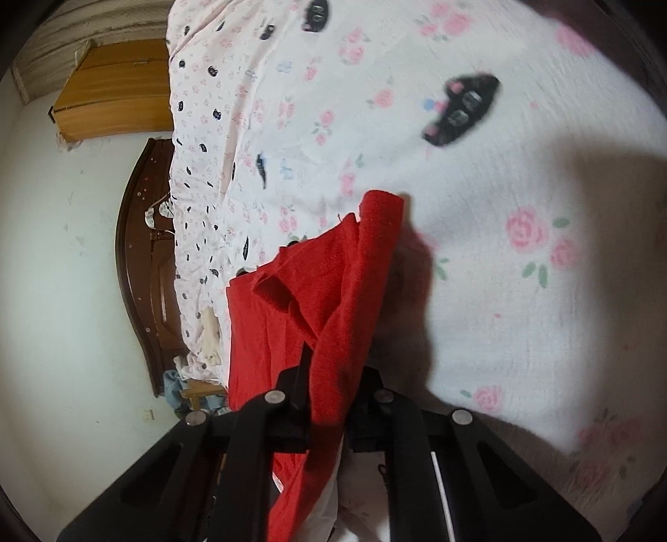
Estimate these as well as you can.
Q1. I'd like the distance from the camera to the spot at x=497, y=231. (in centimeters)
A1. 6 cm

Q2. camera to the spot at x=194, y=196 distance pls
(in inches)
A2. 35 in

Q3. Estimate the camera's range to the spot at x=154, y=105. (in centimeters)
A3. 108 cm

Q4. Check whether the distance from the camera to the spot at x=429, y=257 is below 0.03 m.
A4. No

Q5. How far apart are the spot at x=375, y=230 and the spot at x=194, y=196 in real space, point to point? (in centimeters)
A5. 101 cm

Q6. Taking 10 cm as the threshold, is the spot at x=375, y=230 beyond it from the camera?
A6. No

